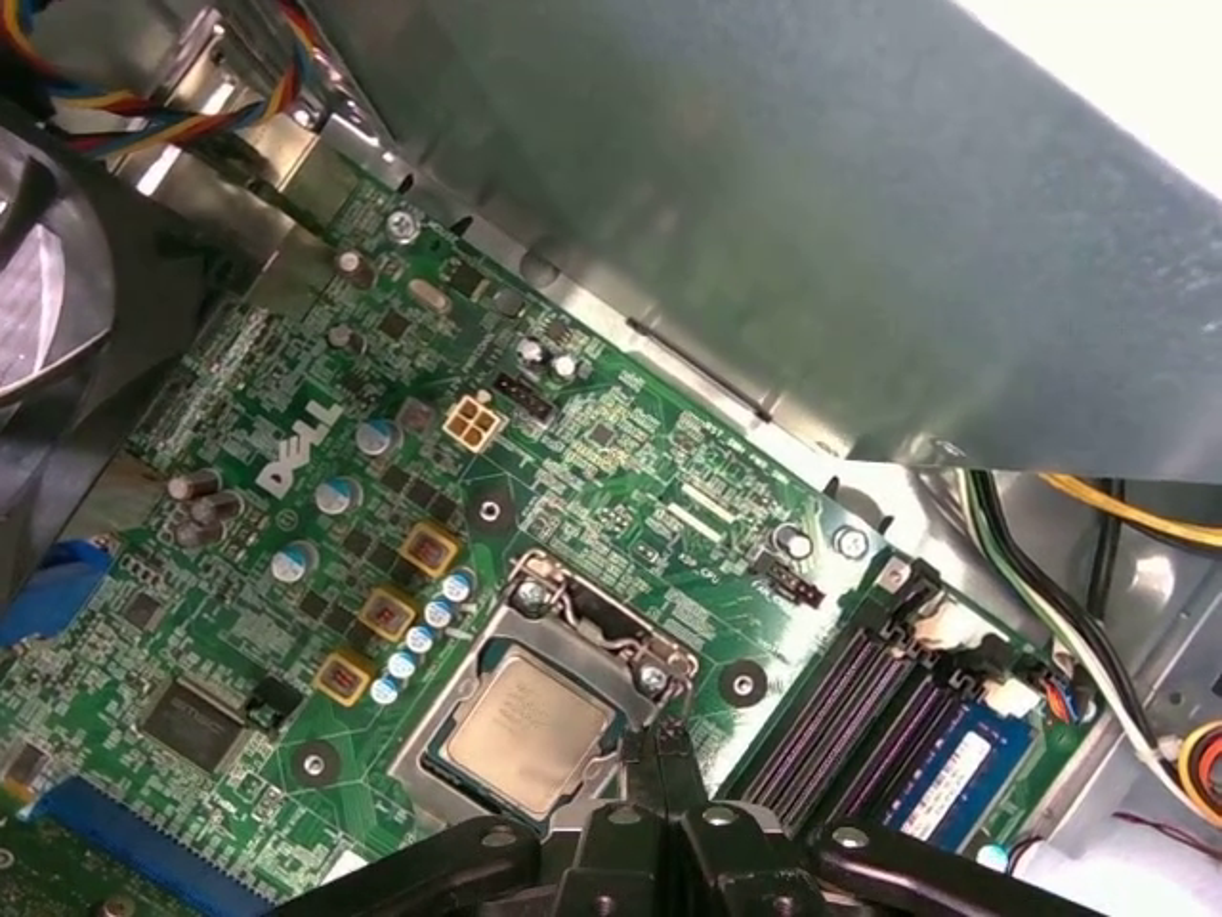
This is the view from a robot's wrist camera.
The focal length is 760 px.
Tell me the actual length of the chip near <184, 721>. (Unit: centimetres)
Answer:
2.2 centimetres
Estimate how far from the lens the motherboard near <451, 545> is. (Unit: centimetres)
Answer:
17.6 centimetres
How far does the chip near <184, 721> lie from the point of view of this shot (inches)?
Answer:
7.1 inches
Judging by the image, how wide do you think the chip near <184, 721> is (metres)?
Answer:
0.015 metres
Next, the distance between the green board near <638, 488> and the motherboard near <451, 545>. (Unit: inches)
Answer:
1.8 inches
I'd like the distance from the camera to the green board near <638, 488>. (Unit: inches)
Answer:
7.3 inches
